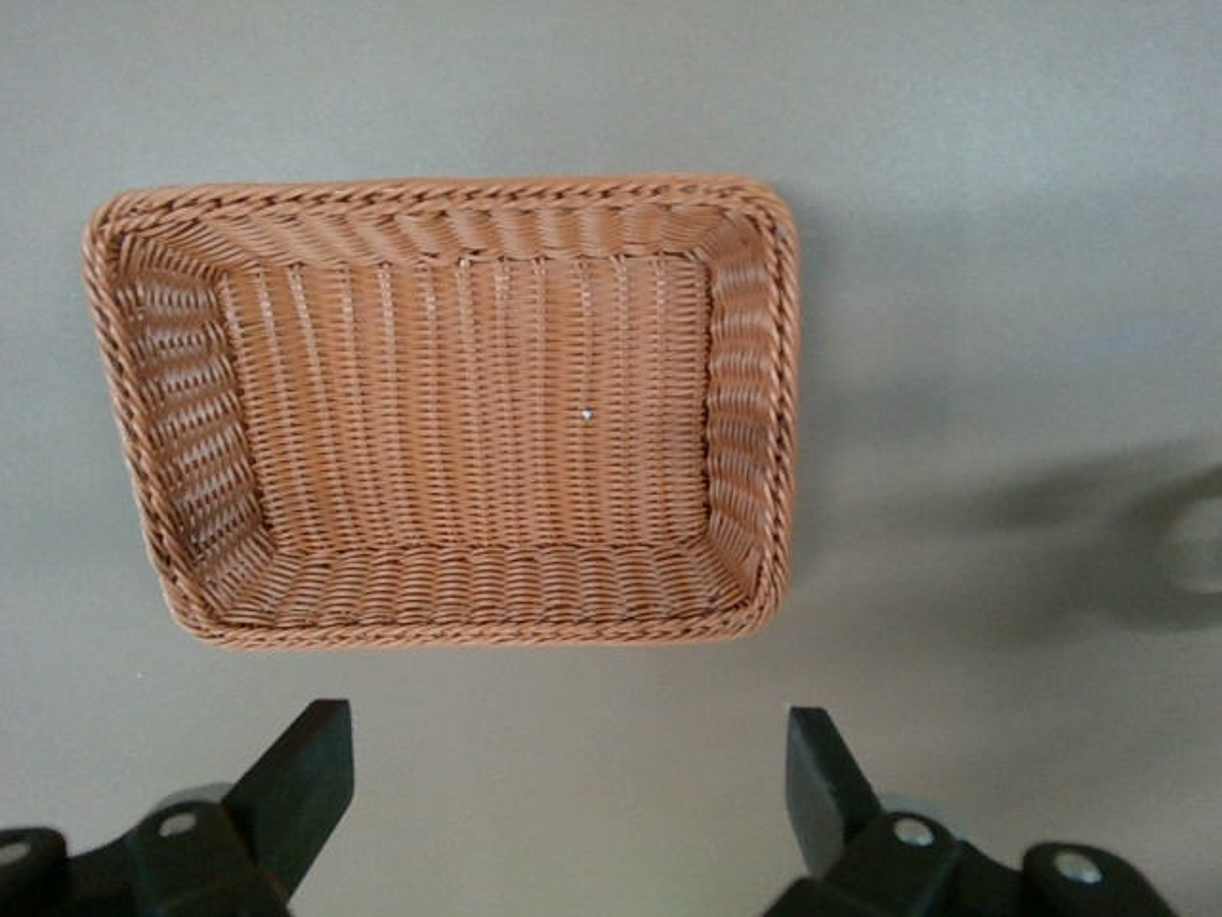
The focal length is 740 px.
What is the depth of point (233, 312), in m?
0.414
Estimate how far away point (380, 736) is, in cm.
50.5
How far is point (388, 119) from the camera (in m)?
0.389
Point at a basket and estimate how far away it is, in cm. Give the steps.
Pixel: (753, 409)
Edge pixels: (118, 418), (793, 407)
Apparent size = √((793 - 118)² + (418 - 407)²) = 675 px
Physical size ≈ 34.5 cm
Distance from the camera = focal length × physical size / apparent size = 740 × 34.5 / 675 = 37.8 cm
